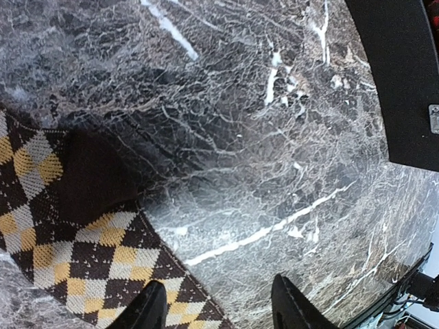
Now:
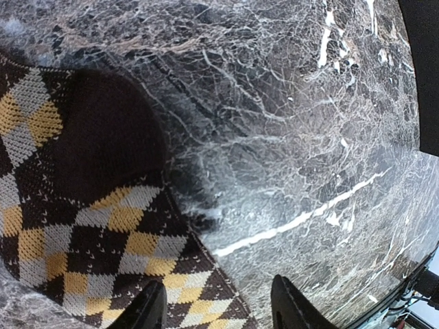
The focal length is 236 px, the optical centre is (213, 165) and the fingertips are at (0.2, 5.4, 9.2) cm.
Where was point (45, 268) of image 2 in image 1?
[53, 274]
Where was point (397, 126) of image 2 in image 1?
[358, 143]
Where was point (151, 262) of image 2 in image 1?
[134, 269]
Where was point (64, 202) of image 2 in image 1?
[67, 224]
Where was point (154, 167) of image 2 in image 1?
[129, 198]
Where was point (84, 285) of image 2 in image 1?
[82, 288]
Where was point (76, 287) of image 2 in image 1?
[76, 290]
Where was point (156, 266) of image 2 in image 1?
[138, 272]
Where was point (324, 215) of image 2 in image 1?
[285, 229]
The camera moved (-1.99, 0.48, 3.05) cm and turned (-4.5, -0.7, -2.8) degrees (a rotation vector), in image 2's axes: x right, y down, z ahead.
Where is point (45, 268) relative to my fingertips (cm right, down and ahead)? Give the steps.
Same point in image 1: (53, 274)
Lens distortion: too large to triangulate
Depth by eye ≈ 7.3 cm
Right of the camera ≈ -6.8 cm
Down from the camera ≈ 4.2 cm
Offset = (right, down, depth) - fingertips = (-6.8, 4.2, 7.3) - (0.2, 5.4, 9.2) = (-7.0, -1.2, -1.9) cm
Between the fingers? no
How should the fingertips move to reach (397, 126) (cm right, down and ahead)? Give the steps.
Same point in image 1: (358, 143)
Lens distortion: too large to triangulate
Depth by eye ≈ 16.2 cm
Right of the camera ≈ 16.2 cm
Down from the camera ≈ -3.4 cm
Offset = (right, down, depth) - fingertips = (16.2, -3.4, 16.2) - (0.2, 5.4, 9.2) = (16.0, -8.8, 7.0) cm
Between the fingers? no
